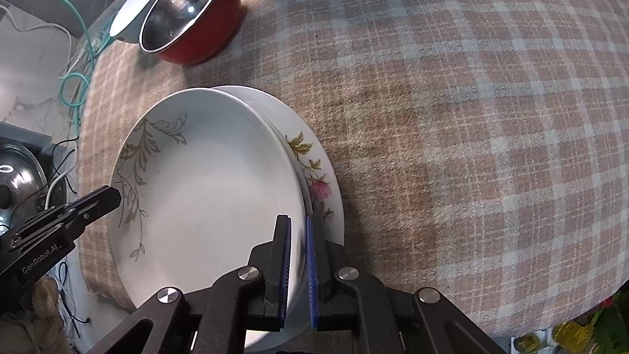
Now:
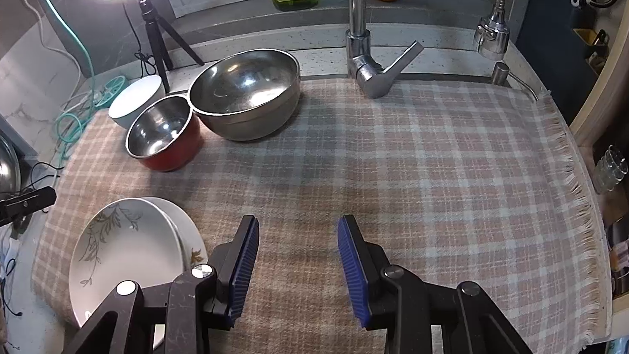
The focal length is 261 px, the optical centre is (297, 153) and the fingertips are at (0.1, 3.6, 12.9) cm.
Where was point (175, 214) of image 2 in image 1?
[244, 94]
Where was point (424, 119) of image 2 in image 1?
out of view
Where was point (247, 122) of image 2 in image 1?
out of view
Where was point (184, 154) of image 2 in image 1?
[225, 27]
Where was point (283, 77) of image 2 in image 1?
out of view
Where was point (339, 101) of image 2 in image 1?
out of view
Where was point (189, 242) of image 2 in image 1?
[279, 128]
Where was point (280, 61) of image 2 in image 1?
out of view
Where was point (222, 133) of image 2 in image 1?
out of view
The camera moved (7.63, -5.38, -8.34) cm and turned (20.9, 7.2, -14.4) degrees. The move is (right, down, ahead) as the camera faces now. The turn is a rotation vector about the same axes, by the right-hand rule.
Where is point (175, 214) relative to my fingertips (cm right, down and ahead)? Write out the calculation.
Same point in image 1: (244, 94)
Lens distortion: too large to triangulate
Depth ≈ 26.3 cm
Right of the camera ≈ -13.6 cm
Down from the camera ≈ 6.8 cm
Offset = (right, down, depth) - fingertips = (-13.6, 6.8, 26.3) - (0.1, 3.6, 12.9) = (-13.7, 3.2, 13.4) cm
Would the fingertips close on that exact spot? no
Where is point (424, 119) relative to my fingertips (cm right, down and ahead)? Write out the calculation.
Same point in image 1: out of view, so can't triangulate
Depth ≈ 31.5 cm
Right of the camera ≈ 16.9 cm
Down from the camera ≈ -4.5 cm
Offset = (right, down, depth) - fingertips = (16.9, -4.5, 31.5) - (0.1, 3.6, 12.9) = (16.8, -8.1, 18.6) cm
Would the fingertips close on that exact spot? no
